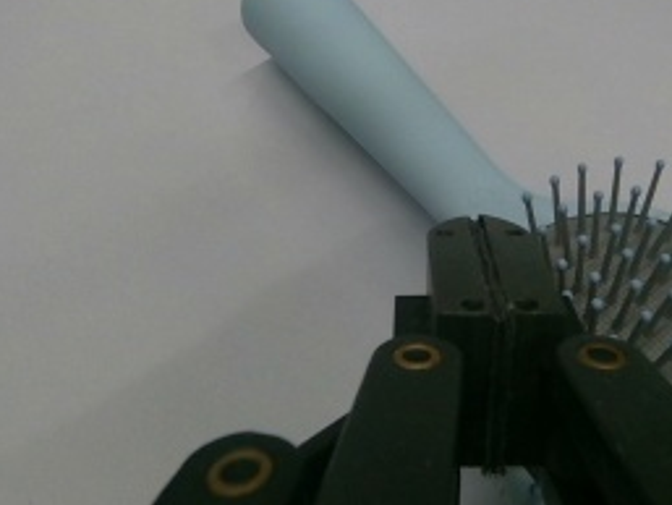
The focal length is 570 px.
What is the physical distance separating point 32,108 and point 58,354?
0.287 feet

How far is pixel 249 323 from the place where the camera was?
0.144 meters

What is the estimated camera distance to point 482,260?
91 mm

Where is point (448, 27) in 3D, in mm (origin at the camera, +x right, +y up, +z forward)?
(37, 74, 181)

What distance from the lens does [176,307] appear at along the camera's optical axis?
15.0cm

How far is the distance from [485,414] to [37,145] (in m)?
0.161

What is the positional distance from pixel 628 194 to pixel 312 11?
0.102 metres

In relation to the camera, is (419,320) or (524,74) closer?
(419,320)

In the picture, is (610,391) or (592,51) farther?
(592,51)

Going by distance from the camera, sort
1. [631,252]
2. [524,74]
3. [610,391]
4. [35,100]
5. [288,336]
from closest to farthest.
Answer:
[610,391], [631,252], [288,336], [524,74], [35,100]

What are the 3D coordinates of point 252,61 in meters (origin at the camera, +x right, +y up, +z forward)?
(-0.026, 0.062, 0.188)

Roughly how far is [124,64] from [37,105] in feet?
0.096

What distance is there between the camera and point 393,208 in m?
0.152

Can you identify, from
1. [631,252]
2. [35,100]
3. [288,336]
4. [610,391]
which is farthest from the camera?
[35,100]

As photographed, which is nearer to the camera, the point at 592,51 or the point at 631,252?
the point at 631,252

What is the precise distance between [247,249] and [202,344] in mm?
27

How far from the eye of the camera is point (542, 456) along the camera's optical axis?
7.8 centimetres

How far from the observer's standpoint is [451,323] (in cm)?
7.8

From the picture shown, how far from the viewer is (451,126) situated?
0.482 ft

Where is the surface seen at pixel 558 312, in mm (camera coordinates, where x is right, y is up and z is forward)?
(31, -8, 76)

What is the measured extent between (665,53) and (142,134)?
163 millimetres

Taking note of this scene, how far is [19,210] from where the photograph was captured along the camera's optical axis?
173 millimetres

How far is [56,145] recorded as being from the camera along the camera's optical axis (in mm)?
183
